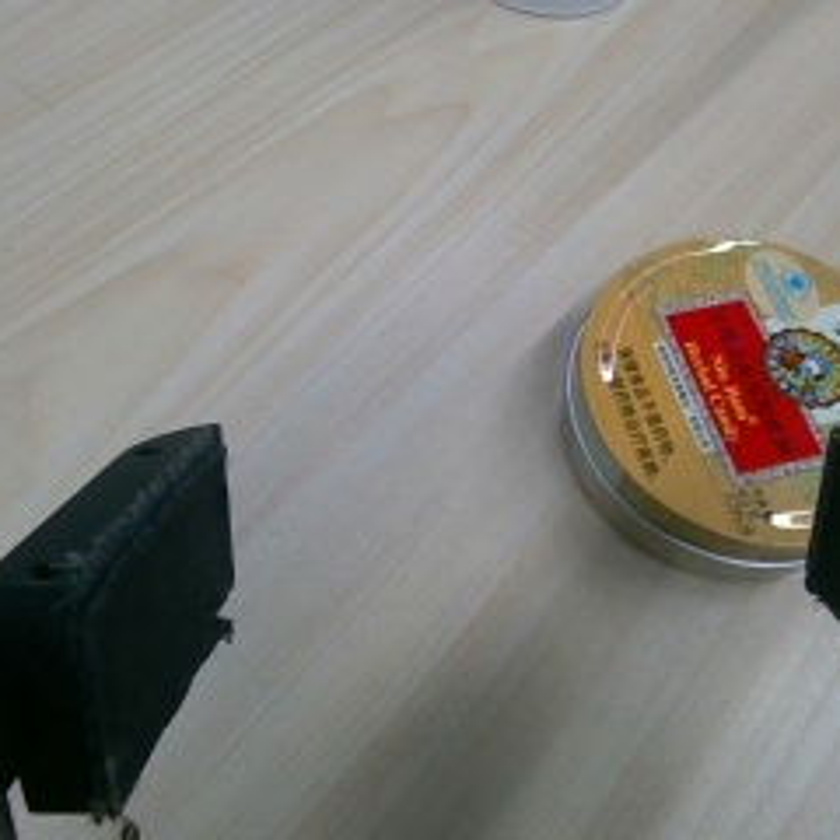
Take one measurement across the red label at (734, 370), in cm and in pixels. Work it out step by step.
Actual size ≈ 3.5 cm
Edges: (704, 309), (781, 463)
Size in the image = √((781 - 704)² + (463 - 309)²) = 172 px
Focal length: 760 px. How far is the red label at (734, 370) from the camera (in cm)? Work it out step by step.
Depth = focal length × actual size / size in the image = 760 × 3.5 / 172 = 15.5 cm
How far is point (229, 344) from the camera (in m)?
0.17
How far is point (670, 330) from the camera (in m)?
0.15
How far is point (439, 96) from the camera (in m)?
0.21
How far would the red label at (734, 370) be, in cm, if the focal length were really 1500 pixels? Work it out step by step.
Depth = focal length × actual size / size in the image = 1500 × 3.5 / 172 = 30.5 cm
